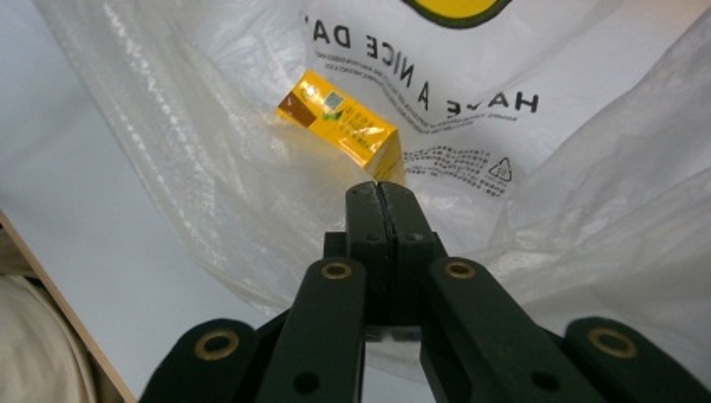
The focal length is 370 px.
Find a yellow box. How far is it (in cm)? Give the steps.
Position in the image: (344, 126)
Edge pixels: (338, 148), (365, 107)
Span in the image = sqrt((365 - 338)**2 + (148 - 107)**2) = 49 px
True span ~ 2.6 cm
Depth = focal length * true span / span in the image = 370 * 2.6 / 49 = 19.6 cm
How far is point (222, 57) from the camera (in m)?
0.337
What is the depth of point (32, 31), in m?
0.410
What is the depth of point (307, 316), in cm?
6.2
